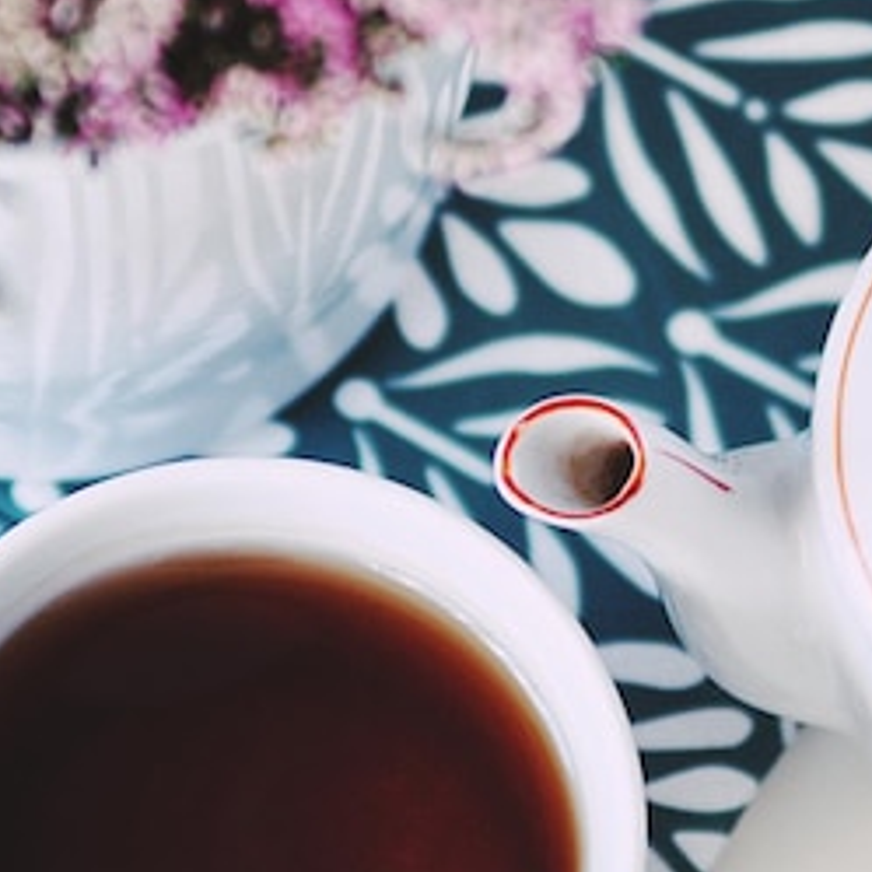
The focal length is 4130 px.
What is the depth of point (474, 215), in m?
0.848
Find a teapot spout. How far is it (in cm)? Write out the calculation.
Position in the image: (691, 541)
Endpoints: (541, 404), (849, 712)
Apparent span = sqrt((849 - 541)^2 + (712 - 404)^2) = 436 px
True span: about 7.5 cm
Distance from the camera = focal length * true span / apparent span = 4130 * 7.5 / 436 = 71.0 cm
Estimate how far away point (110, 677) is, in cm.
75.3
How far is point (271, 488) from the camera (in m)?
0.723
